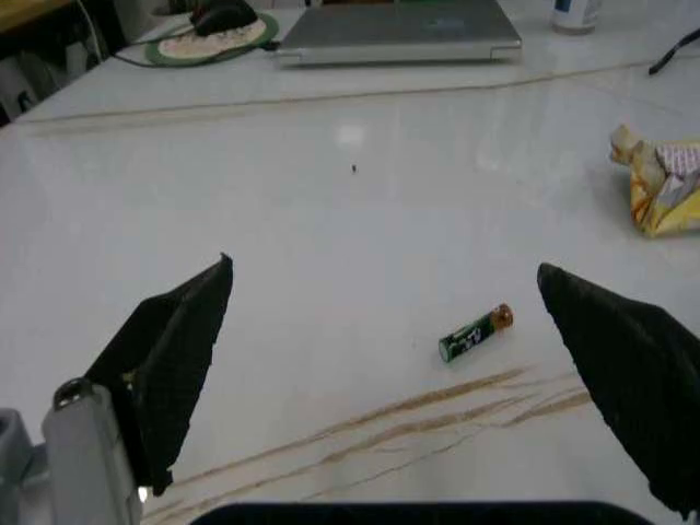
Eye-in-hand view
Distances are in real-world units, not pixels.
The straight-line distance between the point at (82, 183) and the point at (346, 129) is 25.4 centimeters.
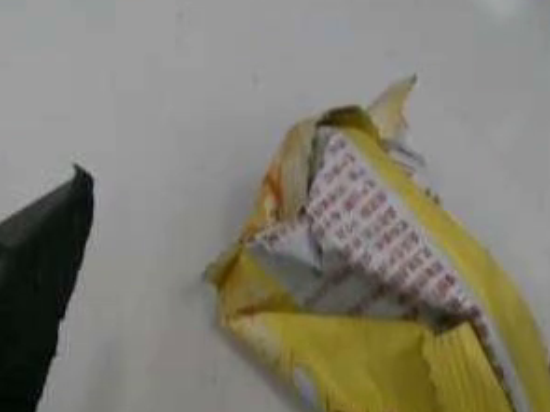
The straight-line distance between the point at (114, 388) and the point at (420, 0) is 17.0 centimeters.
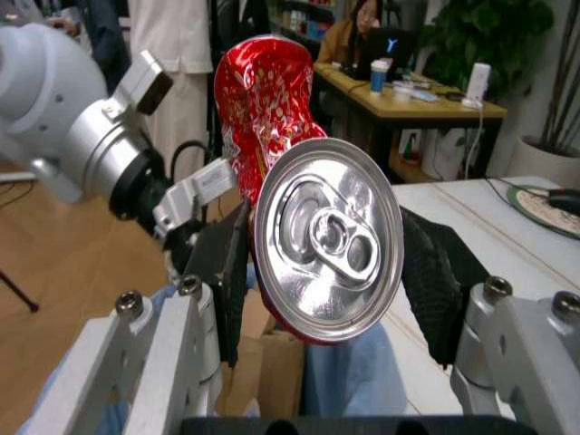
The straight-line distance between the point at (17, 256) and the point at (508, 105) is 374.1 centimeters.
